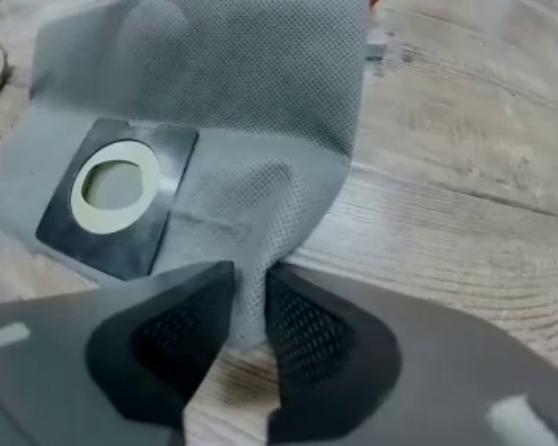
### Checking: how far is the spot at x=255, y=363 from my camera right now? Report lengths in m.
0.113

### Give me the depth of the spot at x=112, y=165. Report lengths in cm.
13.1

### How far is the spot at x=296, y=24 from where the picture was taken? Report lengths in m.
0.096

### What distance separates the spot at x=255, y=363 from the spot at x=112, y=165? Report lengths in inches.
5.6

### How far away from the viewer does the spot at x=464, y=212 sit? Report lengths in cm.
12.8

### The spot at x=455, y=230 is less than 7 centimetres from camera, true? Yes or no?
No.

